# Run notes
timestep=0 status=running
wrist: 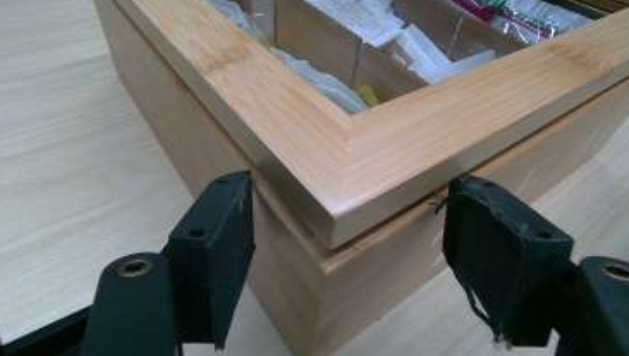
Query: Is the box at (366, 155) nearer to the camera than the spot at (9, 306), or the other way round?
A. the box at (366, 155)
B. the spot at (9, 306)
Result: A. the box at (366, 155)
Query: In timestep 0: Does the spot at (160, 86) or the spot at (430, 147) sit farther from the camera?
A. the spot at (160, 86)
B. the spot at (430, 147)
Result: A. the spot at (160, 86)
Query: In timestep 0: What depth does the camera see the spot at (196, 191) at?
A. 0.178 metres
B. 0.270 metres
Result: A. 0.178 metres
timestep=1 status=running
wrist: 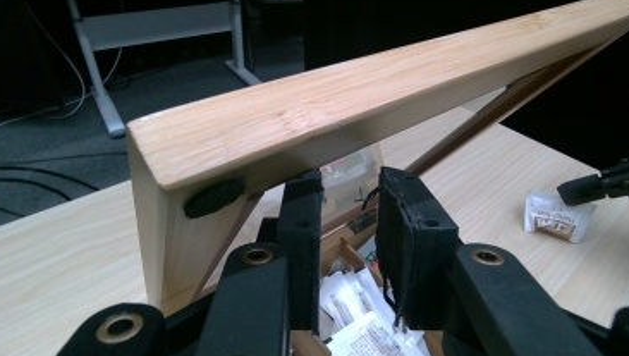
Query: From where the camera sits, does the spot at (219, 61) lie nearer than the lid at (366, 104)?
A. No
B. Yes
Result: A. No
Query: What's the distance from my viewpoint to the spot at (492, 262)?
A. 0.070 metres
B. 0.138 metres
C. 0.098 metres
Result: A. 0.070 metres
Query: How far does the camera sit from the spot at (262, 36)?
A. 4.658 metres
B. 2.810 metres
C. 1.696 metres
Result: B. 2.810 metres
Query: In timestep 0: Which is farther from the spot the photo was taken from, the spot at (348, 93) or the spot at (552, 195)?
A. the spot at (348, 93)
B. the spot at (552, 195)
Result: B. the spot at (552, 195)
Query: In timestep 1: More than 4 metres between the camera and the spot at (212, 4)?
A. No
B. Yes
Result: A. No
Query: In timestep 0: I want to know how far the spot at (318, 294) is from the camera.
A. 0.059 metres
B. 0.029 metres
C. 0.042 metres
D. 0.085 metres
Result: D. 0.085 metres
